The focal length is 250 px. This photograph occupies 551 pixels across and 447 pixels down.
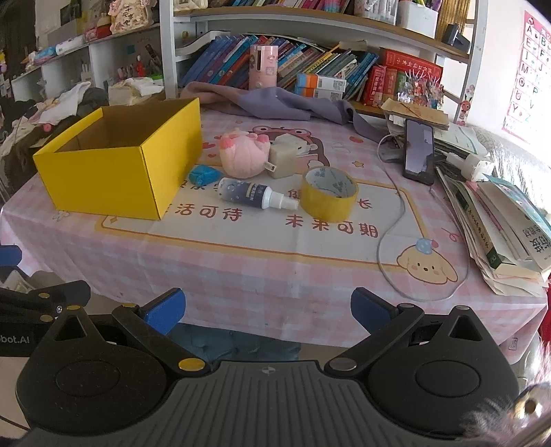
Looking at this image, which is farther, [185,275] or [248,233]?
[248,233]

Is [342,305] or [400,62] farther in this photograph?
[400,62]

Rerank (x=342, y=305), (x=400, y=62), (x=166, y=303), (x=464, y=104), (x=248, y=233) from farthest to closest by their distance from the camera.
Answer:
(x=400, y=62), (x=464, y=104), (x=248, y=233), (x=342, y=305), (x=166, y=303)

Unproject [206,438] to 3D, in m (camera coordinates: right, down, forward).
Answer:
(-0.011, 0.038, 0.034)

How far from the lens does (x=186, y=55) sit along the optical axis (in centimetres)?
70.3

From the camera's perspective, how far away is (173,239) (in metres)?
0.33

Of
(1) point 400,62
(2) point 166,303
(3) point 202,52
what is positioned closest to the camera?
(2) point 166,303

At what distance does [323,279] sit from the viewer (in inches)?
11.47

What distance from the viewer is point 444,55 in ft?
1.81

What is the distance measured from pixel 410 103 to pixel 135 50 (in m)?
1.15

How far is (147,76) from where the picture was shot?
832 mm

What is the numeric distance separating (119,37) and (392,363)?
134.6cm

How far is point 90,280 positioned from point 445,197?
738 mm

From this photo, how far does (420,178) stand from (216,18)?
799 mm

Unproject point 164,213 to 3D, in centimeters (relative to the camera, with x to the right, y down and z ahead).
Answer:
(-15.1, -2.3, 35.8)

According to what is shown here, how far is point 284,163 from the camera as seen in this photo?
0.42 m

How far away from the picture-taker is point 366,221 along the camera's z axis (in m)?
0.37

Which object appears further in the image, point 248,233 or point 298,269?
point 248,233

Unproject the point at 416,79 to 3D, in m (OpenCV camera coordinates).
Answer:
(0.463, -0.462, 0.593)

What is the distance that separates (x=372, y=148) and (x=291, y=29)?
56.6 cm

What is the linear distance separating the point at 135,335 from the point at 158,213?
30.3cm

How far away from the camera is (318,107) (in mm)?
644

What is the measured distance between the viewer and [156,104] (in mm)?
428
